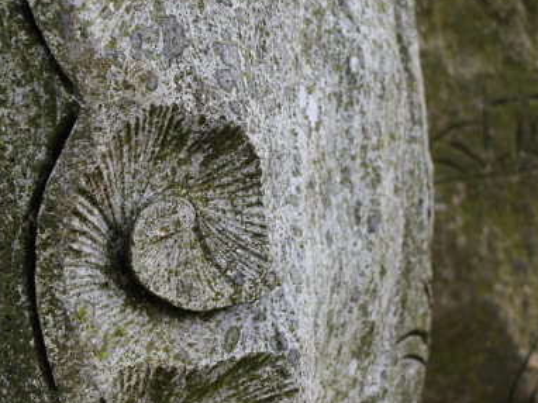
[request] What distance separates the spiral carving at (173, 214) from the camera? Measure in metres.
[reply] 1.35 m.
